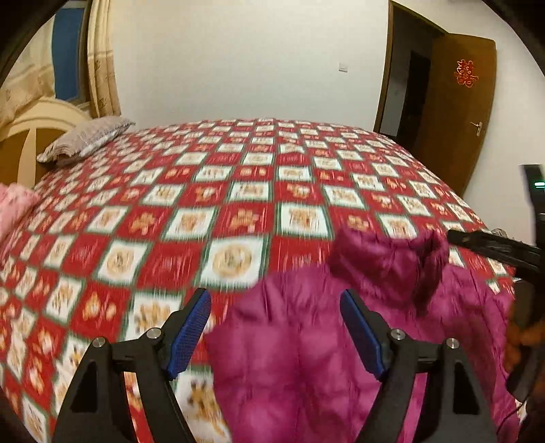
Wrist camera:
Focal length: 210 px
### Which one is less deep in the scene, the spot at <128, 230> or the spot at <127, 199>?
The spot at <128, 230>

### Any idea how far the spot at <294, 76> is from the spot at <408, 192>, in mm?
1580 millimeters

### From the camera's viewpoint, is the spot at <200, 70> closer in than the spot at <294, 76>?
Yes

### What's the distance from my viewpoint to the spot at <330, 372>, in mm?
153 millimeters

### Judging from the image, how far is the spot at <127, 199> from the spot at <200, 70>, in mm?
1545 millimeters

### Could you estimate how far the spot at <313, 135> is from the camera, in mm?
752 millimeters

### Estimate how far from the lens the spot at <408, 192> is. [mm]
460 millimeters

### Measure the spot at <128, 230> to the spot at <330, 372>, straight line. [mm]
365 millimeters

